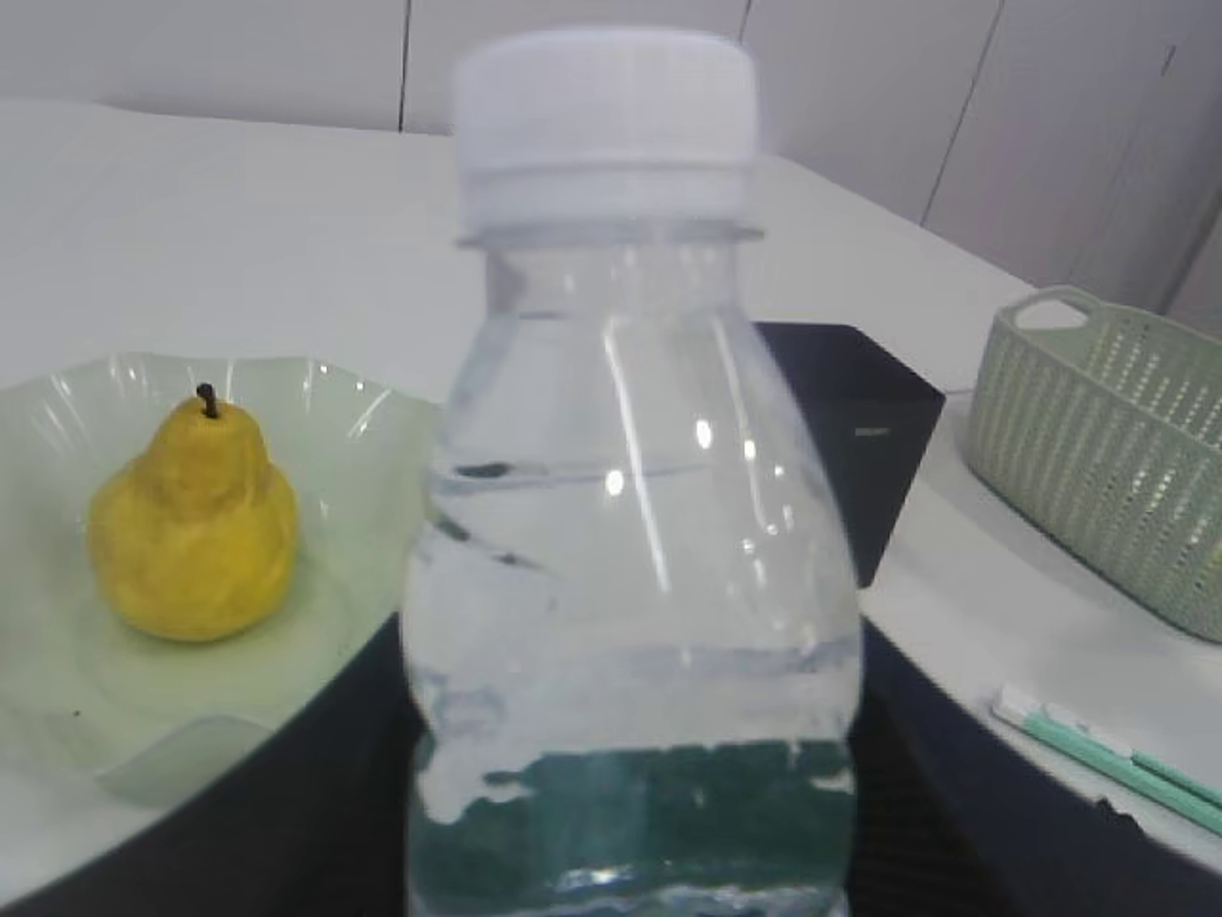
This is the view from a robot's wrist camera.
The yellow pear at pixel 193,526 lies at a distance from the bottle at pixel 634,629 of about 25.5 centimetres.
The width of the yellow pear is 6.8 centimetres.
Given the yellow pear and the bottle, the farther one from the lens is the yellow pear.
